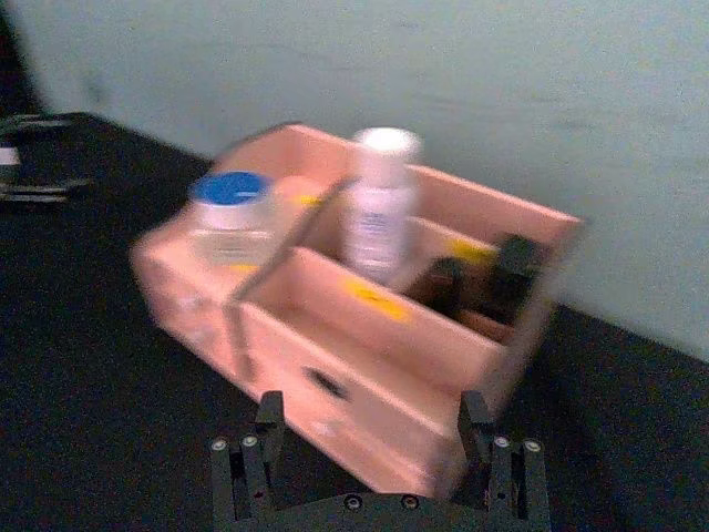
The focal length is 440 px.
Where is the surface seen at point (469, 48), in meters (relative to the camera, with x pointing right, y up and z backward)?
(0.100, 0.186, -0.369)

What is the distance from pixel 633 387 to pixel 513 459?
0.933 feet

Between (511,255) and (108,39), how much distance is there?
710 millimetres

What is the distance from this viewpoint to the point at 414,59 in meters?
0.401

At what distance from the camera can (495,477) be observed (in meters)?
0.123

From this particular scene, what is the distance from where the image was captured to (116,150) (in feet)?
2.264

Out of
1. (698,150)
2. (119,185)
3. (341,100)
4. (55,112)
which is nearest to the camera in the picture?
(698,150)

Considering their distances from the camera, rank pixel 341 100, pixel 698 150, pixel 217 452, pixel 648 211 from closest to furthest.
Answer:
1. pixel 217 452
2. pixel 698 150
3. pixel 648 211
4. pixel 341 100

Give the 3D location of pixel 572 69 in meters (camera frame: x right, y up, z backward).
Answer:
(0.170, 0.152, -0.333)

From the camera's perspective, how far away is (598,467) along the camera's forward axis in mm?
298

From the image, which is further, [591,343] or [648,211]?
[591,343]

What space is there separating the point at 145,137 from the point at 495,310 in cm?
67.9

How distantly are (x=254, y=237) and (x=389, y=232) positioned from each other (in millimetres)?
109

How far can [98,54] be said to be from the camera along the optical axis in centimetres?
69.9

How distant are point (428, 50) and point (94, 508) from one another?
0.435 meters

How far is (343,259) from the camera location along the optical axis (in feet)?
1.246

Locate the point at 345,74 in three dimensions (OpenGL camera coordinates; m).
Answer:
(-0.007, 0.200, -0.454)

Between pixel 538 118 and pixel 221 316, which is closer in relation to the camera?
pixel 221 316

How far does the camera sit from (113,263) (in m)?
0.469

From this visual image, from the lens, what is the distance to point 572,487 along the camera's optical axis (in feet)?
0.946

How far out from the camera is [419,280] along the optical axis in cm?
32.0

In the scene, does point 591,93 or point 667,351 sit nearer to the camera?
point 591,93

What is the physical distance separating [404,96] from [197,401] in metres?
0.334
